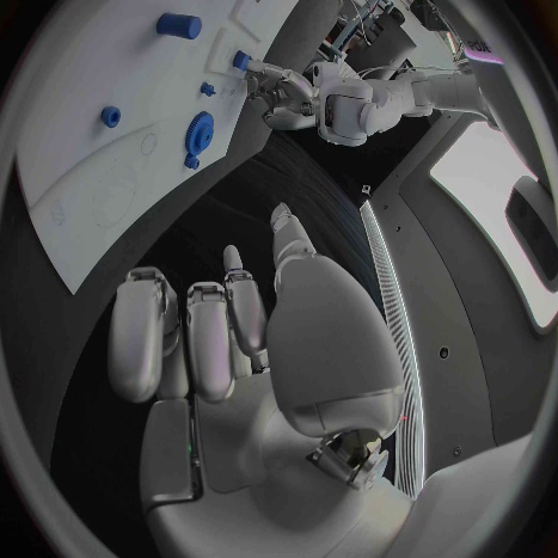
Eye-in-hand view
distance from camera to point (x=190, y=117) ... 14.8 centimetres
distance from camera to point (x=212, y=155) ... 25.1 centimetres
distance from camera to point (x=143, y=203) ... 15.4 centimetres
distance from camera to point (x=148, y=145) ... 11.6 centimetres
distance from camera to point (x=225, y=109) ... 19.7 centimetres
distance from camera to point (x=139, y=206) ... 14.8 centimetres
